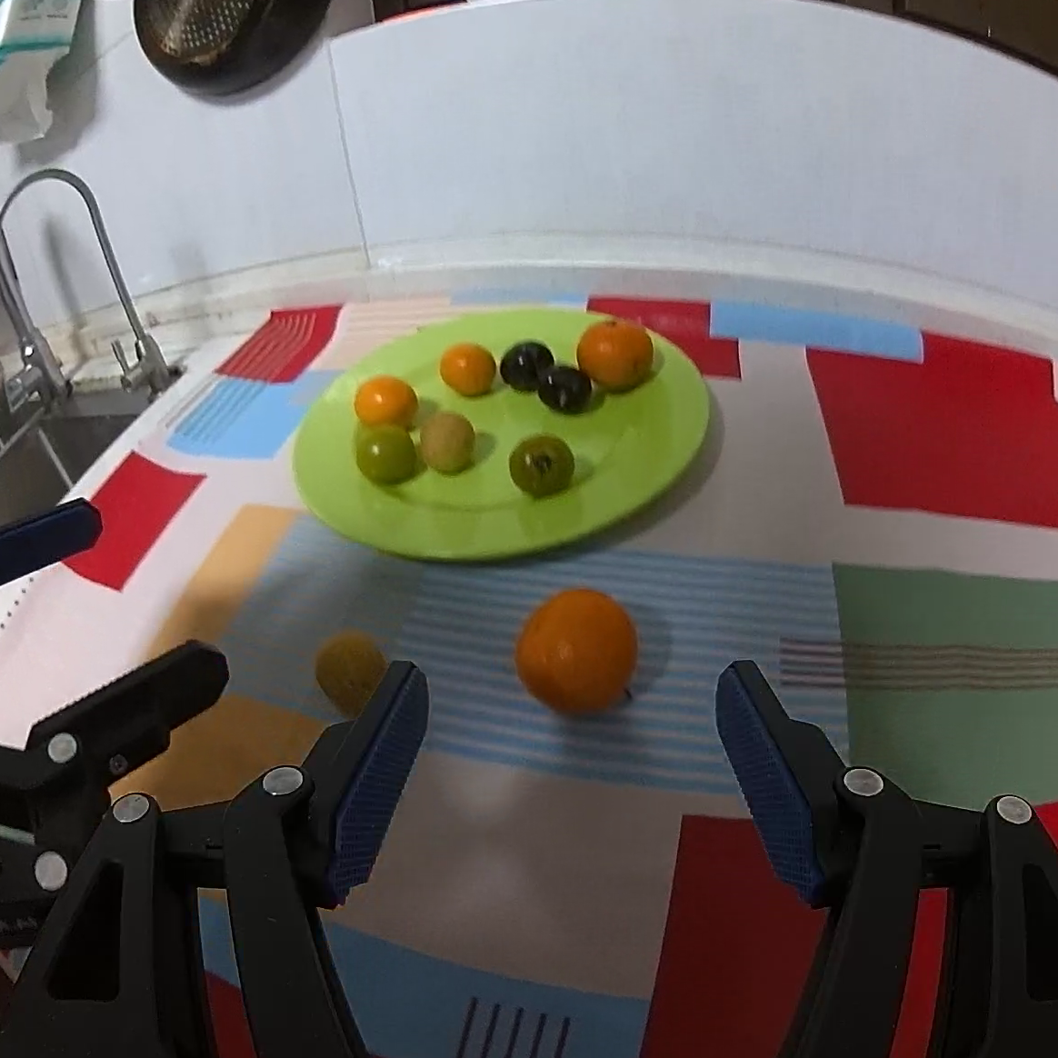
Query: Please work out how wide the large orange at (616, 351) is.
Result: 4.0 centimeters
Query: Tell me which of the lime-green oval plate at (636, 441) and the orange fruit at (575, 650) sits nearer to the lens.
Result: the orange fruit
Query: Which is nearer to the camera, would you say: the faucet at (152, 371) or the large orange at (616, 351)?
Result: the large orange
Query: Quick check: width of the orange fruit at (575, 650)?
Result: 3.8 centimeters
